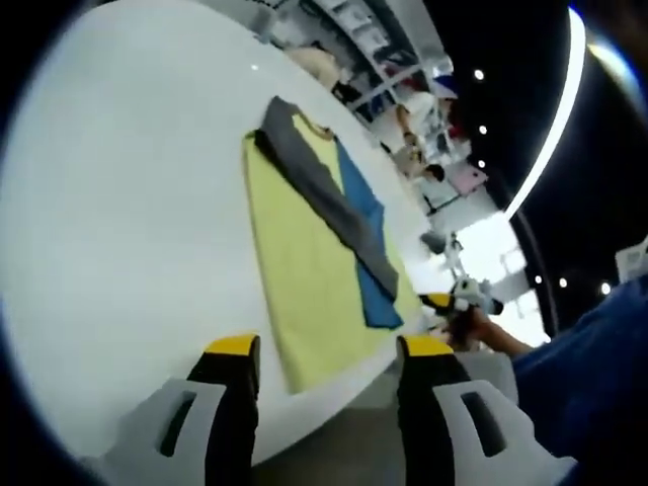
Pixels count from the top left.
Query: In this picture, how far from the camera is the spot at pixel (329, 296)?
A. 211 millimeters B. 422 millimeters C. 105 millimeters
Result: A
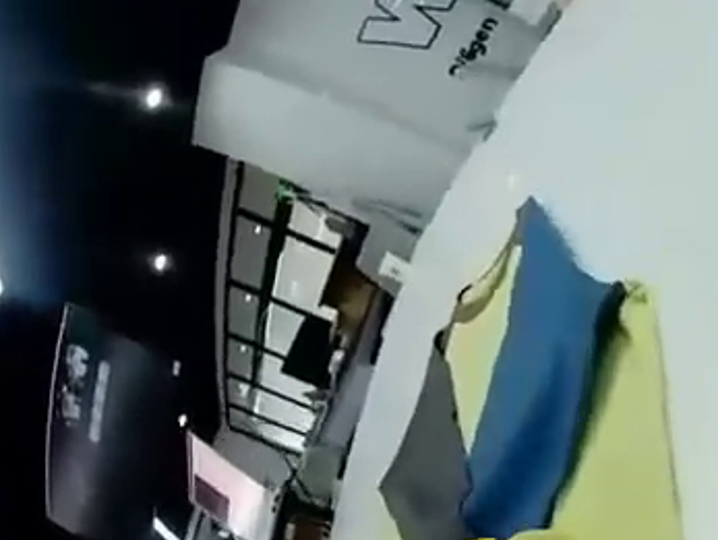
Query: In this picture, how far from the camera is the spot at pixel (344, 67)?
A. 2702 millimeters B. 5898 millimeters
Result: A
